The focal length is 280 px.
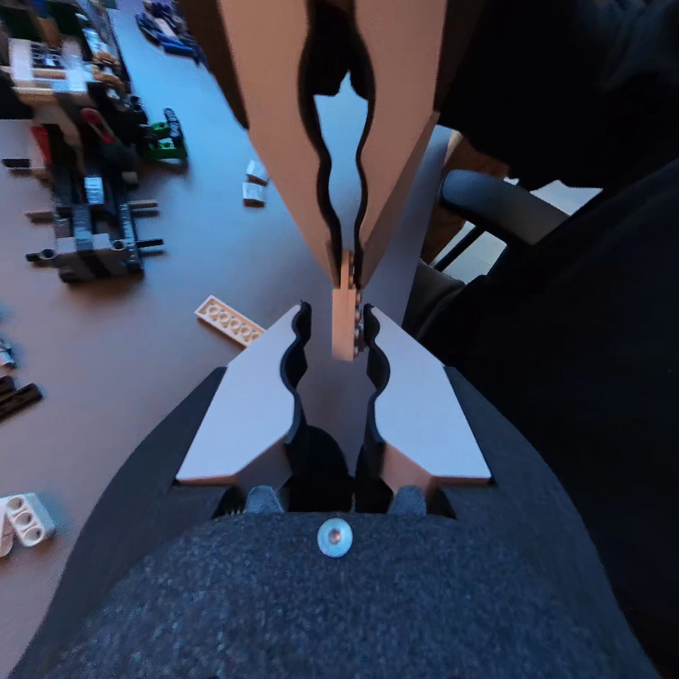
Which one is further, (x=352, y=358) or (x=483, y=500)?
(x=352, y=358)

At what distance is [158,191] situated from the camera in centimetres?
20.7

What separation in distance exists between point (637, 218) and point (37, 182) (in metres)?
0.389

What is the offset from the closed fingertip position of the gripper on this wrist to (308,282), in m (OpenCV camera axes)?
(-0.023, -0.028, 0.060)

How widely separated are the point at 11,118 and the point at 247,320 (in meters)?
0.169

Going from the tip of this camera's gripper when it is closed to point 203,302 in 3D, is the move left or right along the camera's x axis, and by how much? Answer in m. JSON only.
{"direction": "left", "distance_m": 0.089}

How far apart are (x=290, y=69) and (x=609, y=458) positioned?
0.224 meters

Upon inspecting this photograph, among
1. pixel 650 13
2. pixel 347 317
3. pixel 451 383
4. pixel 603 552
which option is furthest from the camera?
pixel 650 13

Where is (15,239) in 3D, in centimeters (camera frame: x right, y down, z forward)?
(-19.4, -6.0, 17.0)

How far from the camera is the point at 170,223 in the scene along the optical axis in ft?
0.657

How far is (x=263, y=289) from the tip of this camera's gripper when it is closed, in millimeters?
76

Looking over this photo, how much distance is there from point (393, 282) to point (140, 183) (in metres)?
0.201

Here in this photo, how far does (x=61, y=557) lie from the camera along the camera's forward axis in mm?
129

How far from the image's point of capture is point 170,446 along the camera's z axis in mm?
69

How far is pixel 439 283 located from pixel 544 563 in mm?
401

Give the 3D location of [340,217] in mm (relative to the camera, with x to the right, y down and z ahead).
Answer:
(0, -104, 243)

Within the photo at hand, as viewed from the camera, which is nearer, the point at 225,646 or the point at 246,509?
the point at 225,646

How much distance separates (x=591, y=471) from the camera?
0.515 feet

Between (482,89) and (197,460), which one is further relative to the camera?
(482,89)

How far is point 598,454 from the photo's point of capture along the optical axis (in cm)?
15.6

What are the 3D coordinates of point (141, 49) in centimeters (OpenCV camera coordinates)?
(-17.4, -25.5, 25.0)

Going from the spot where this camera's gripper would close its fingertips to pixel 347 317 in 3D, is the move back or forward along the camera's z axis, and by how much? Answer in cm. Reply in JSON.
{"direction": "back", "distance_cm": 3.0}

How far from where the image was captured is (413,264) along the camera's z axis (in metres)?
0.246

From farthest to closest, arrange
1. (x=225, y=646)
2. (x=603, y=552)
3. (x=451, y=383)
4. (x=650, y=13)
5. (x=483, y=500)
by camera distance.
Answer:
(x=650, y=13), (x=603, y=552), (x=451, y=383), (x=483, y=500), (x=225, y=646)

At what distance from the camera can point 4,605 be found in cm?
11.9

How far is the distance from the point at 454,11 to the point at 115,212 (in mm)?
207

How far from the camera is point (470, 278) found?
49.48 inches
